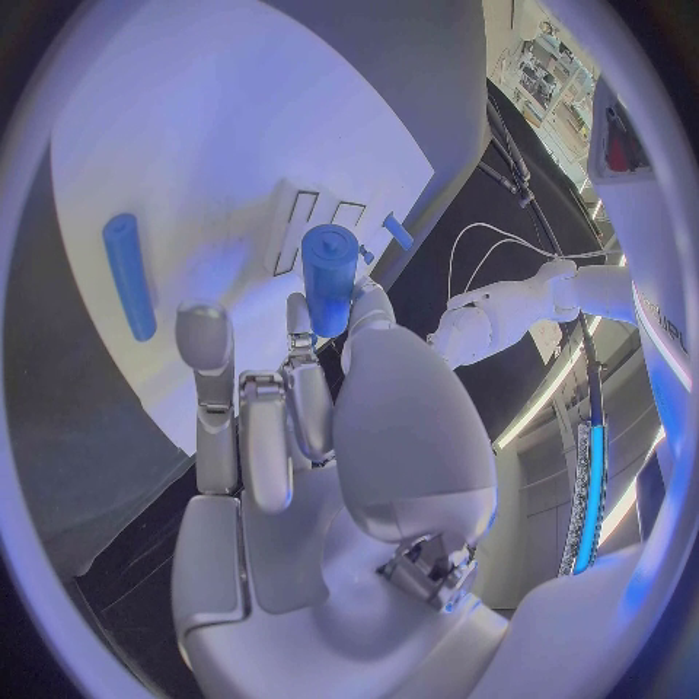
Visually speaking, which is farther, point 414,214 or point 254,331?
point 414,214

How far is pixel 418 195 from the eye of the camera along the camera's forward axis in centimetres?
27.4

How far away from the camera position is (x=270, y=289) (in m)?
0.159

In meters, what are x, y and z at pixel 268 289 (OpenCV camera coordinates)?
(-0.063, -0.041, 0.158)

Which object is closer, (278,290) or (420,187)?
(278,290)

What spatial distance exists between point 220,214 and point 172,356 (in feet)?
0.288

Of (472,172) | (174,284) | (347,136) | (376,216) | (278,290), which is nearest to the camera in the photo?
(174,284)

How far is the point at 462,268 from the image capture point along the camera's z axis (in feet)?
2.081

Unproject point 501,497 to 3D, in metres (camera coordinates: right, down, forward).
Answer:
(1.841, 1.379, 1.580)

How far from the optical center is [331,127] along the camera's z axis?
0.088m

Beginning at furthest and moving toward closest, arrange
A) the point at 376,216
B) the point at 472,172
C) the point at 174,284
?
the point at 472,172 → the point at 376,216 → the point at 174,284

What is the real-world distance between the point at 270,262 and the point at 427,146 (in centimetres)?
21.9

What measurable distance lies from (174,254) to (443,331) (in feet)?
1.181

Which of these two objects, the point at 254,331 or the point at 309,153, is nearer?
the point at 309,153

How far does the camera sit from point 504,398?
0.904 meters

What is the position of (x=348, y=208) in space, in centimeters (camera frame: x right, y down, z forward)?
(0.5, -8.4, 13.4)

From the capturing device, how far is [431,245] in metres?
0.662

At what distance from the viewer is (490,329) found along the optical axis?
0.975 feet

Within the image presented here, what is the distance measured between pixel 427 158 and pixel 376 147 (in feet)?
0.436

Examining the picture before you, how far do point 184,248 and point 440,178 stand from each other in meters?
0.411

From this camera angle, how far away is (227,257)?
0.330ft

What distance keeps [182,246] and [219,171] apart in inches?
1.34

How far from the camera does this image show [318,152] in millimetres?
95
